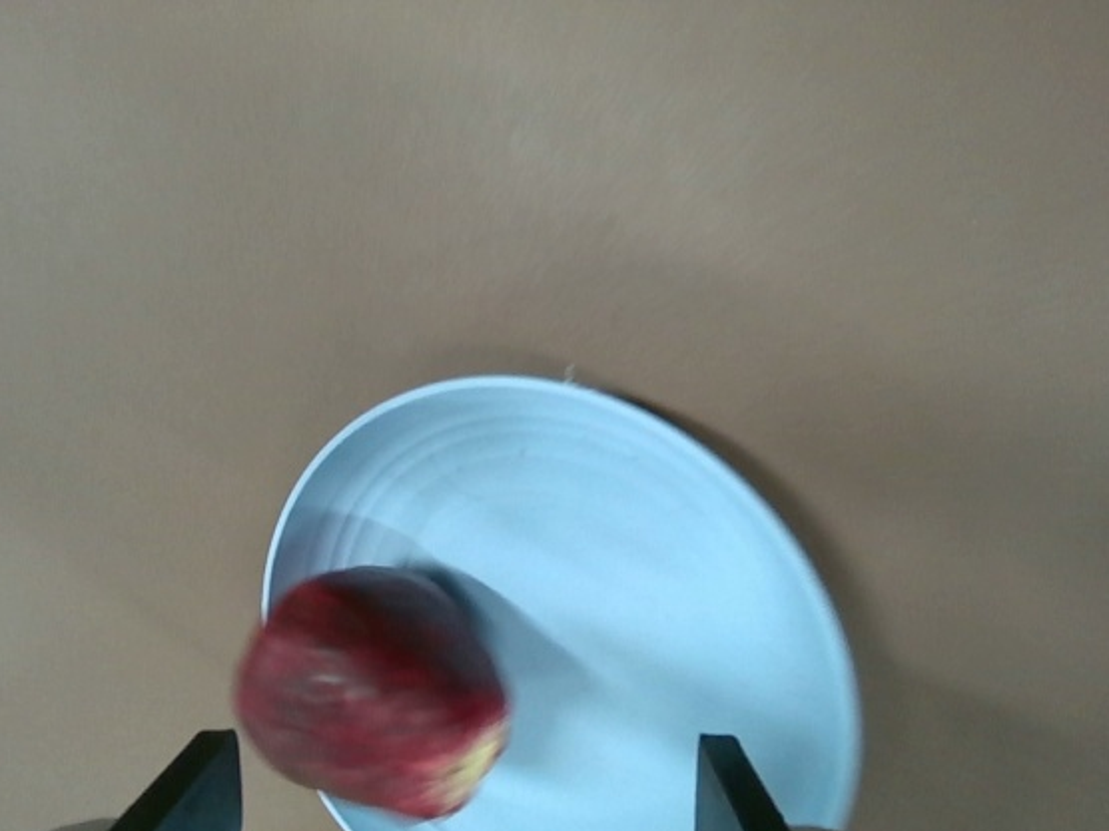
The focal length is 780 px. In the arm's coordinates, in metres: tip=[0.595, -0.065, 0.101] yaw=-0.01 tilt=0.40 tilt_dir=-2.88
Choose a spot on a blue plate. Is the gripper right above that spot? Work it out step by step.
Blue plate: at (671, 658)
Where the gripper would land: (593, 628)
Offset right in the image: about 0.026 m
Offset up in the image: about -0.006 m
Image right, in the arm's axes = (cos(yaw), sin(yaw)) = (cos(-0.01), sin(-0.01)) = (1.000, -0.010)
Image up, in the arm's axes = (-sin(yaw), cos(yaw)) = (0.010, 1.000)
Move = offset right * image right + offset up * image up = 0.026 * (1.000, -0.010) + (-0.006) * (0.010, 1.000) = (0.026, -0.006) m
Target = tip + move = (0.595, -0.065) + (0.026, -0.006) = (0.621, -0.071) m
Distance to move = sqrt(0.026^2 + (-0.006)^2) = 0.027 m
Lined up (within 0.02 m)? 0.027 >= 0.02, so no
